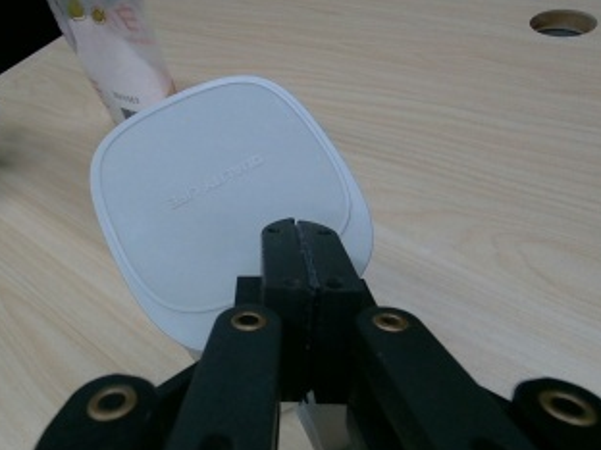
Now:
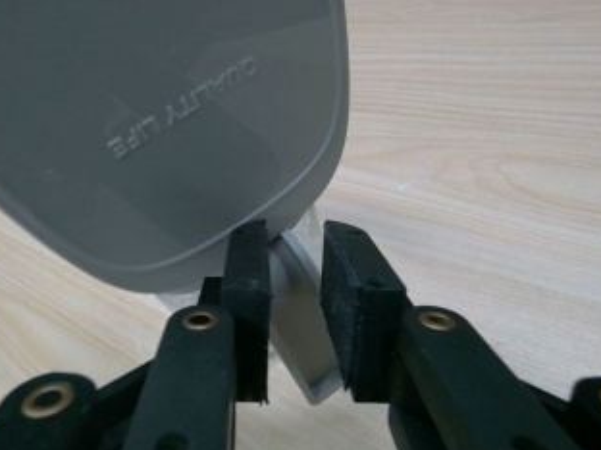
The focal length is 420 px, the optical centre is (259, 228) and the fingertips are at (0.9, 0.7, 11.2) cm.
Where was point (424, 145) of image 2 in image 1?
[449, 210]
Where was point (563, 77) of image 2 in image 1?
[588, 160]
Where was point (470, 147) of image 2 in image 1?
[494, 220]
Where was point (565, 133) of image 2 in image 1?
[585, 221]
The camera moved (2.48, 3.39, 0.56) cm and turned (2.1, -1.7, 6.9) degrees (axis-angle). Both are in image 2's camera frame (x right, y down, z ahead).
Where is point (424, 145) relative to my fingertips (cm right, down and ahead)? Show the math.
Match in image 1: (449, 210)
Lens distortion: small
Corrected for the turn = (449, 210) rotated by (-2.1, 1.7, -6.9) degrees = (461, 202)
Disparity in y = 202 - 145 = 57 px
Pixels from centre = 202 - 228 = -26 px
Depth = (focal length · move down - pixels from centre · move ahead) / disparity = (420 · 3.39 - (-26) · 0.56) / 57 = (1423.8 - (-14.56)) / 57 = 1438.36 / 57 = 25.2 cm
Right of the camera = (x - centre x) · depth / focal length = (424 - 259) · 25.2 / 420 = 9.9 cm
Down from the camera = (y - centre y) · depth / focal length = (145 - 228) · 25.2 / 420 = -5.0 cm
Offset = (right, down, depth) - fingertips = (9.9, -5.0, 25.2) - (0.9, 0.7, 11.2) = (9.0, -5.7, 14.0) cm
Would closing now pinch that exact spot? no
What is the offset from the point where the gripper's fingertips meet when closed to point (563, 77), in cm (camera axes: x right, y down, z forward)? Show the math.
Match in image 1: (588, 160)
Lens distortion: small
Corrected for the turn = (588, 160) rotated by (-2.1, 1.7, -6.9) degrees = (596, 134)
Disparity in y = 134 - 77 = 57 px
Pixels from centre = 134 - 228 = -94 px
Depth = (focal length · move down - pixels from centre · move ahead) / disparity = (420 · 3.39 - (-94) · 0.56) / 57 = (1423.8 - (-52.64)) / 57 = 1476.44 / 57 = 25.9 cm
Right of the camera ≈ 19.0 cm
Down from the camera ≈ -9.4 cm
Offset = (right, down, depth) - fingertips = (19.0, -9.4, 25.9) - (0.9, 0.7, 11.2) = (18.1, -10.1, 14.7) cm
Would closing now pinch that exact spot? no
